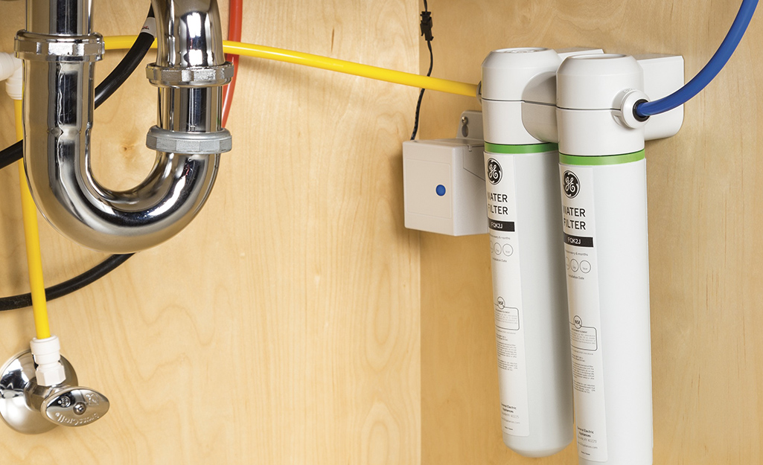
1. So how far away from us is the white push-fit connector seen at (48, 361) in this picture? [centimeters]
92.8 cm
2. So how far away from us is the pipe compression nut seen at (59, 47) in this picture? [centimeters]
67.2 cm
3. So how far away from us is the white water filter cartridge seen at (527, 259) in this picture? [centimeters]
85.4 cm
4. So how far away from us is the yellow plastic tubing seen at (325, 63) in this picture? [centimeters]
96.3 cm
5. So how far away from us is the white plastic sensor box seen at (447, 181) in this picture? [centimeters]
98.6 cm
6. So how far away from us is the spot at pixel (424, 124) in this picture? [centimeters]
110.4 cm
